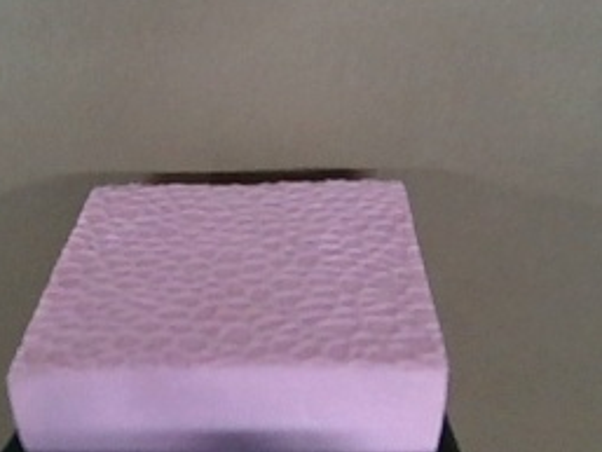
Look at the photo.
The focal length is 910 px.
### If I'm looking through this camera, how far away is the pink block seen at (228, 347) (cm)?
12.8 cm

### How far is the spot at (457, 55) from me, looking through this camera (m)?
0.175 m

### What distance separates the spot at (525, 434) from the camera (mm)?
215 mm

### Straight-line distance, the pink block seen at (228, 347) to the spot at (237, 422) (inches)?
0.4 in

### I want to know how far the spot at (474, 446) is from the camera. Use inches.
8.5 in

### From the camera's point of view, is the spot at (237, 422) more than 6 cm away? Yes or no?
yes

